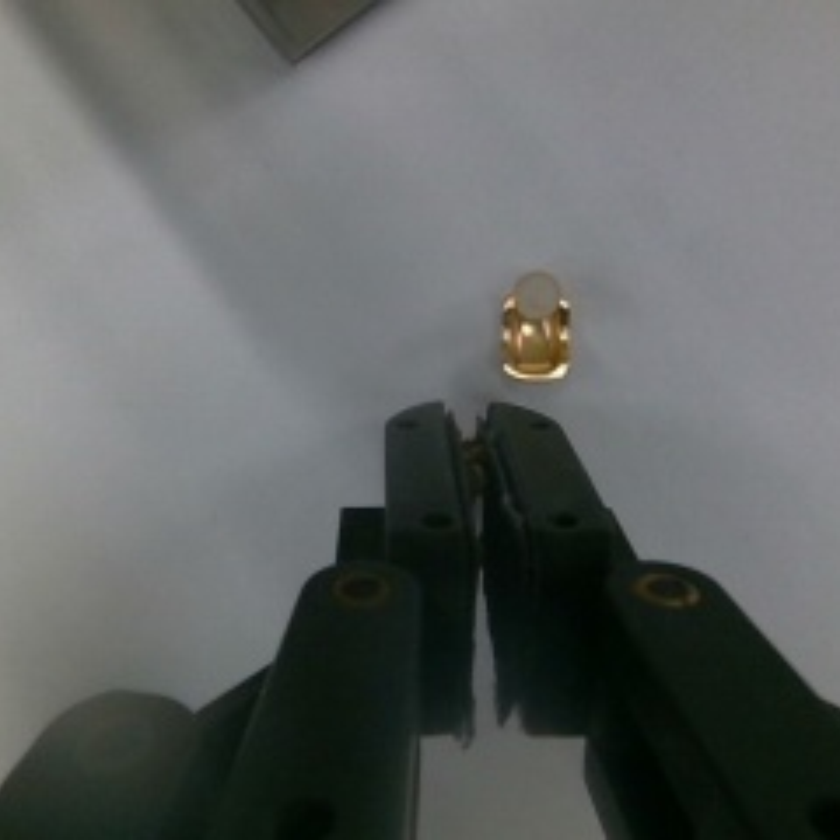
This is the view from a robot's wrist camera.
(1) Depth to the small gold metal clip located at (533, 334), please.
Solution: 4.2 inches
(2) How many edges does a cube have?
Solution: Twelve edges.
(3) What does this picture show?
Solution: A dark gripper is pointed at a small, shiny gold object with a pale round top on a plain light surface.
(4) So how long's the small gold metal clip located at (533, 334)?
Solution: 0.6 inches
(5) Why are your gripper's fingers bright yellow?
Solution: They aren't yellow; my gripper's fingers are black or very dark.
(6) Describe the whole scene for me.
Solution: My dark gripper reaches in from the bottom of the view over a plain, pale grey-white surface. Just beyond its fingertips is a small shiny gold object with a pale round part on top. The corner of a greyish object shows at the top edge, and soft shadows fall across the surface.
